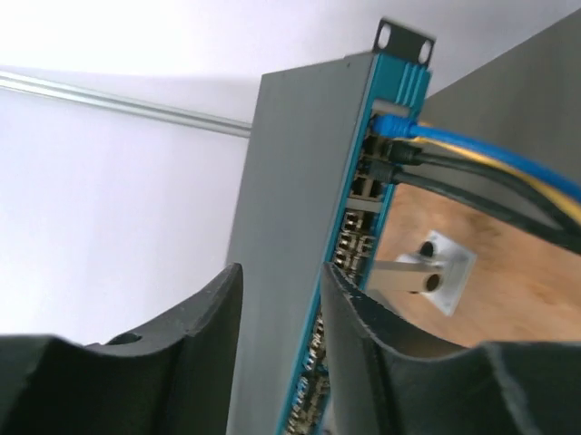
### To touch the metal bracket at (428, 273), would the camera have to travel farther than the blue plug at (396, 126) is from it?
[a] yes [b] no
a

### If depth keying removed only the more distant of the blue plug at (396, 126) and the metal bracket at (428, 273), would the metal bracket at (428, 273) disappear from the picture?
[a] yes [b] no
a

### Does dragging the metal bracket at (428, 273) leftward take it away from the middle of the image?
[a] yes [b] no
b

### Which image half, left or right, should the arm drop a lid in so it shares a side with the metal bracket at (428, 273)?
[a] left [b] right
b

